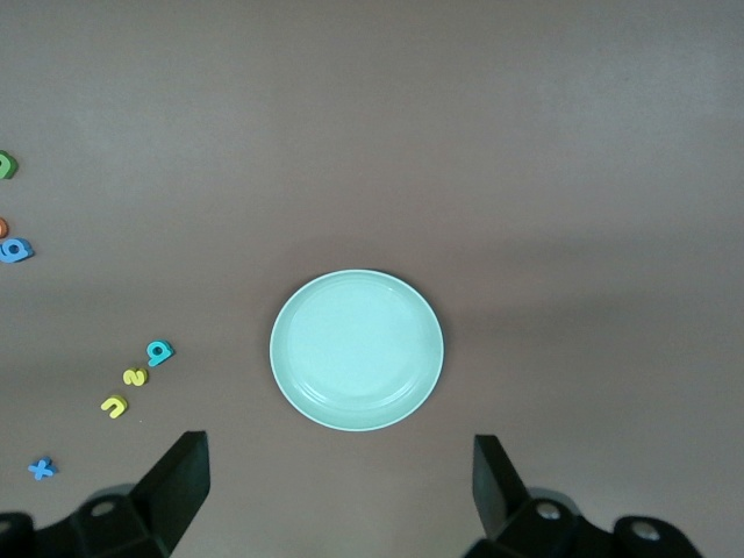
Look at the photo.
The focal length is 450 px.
Tell me if the blue plate is wider than 3 inches. Yes.
